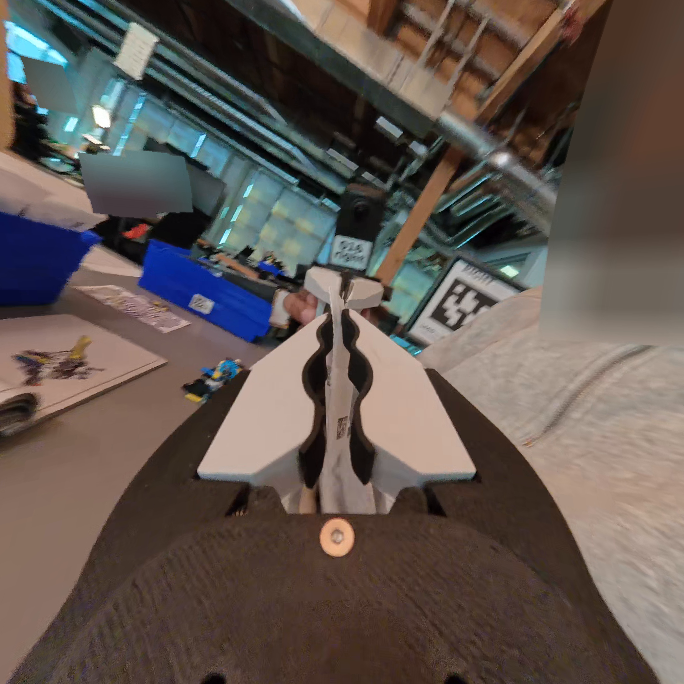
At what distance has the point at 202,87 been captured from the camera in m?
4.750

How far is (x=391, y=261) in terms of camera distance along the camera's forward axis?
10.105 feet

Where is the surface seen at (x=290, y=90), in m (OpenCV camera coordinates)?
(-0.743, -3.601, 4.111)

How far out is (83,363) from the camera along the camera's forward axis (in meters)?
0.284

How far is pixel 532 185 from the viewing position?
2327 mm

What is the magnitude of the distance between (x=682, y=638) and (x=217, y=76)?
5.983 m

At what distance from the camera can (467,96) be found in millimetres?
2854

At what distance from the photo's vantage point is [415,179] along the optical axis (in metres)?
4.111

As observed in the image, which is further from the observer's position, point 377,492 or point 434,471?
point 377,492

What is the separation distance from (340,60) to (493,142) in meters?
1.448

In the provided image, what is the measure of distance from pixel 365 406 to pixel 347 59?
316.4 cm

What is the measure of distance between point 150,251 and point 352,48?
2.739m

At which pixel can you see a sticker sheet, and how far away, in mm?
(136, 307), 501 mm

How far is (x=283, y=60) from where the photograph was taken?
3558mm

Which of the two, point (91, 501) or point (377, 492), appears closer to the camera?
point (91, 501)

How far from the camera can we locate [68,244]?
0.323 meters

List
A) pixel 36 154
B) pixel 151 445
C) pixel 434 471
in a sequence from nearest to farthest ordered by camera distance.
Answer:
pixel 434 471, pixel 151 445, pixel 36 154

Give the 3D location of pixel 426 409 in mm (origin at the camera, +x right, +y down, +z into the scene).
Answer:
(24, 19, 80)

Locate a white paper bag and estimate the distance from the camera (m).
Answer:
(337, 407), 0.159 m
